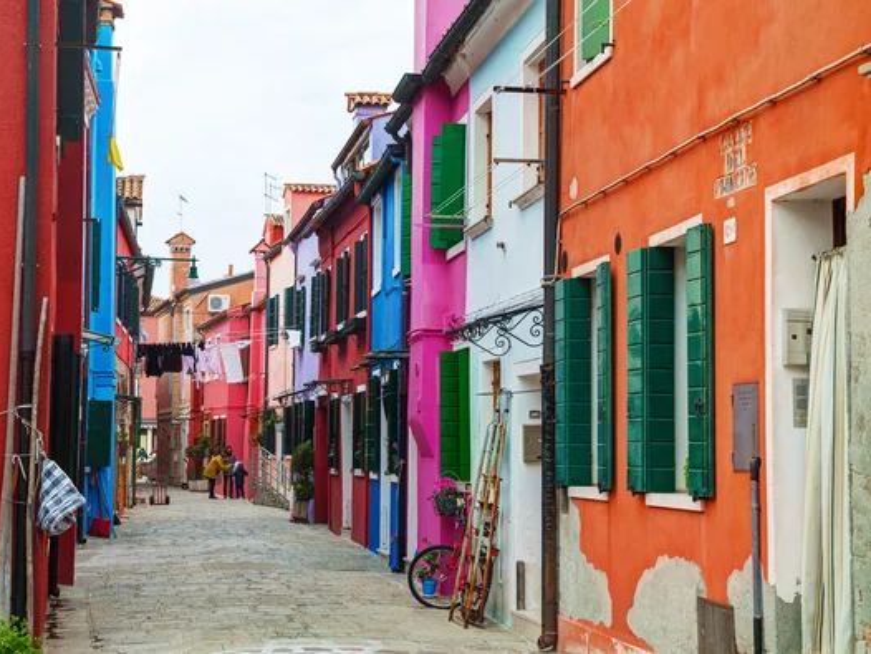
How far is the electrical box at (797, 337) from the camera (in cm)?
833.6
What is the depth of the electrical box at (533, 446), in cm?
1414.1
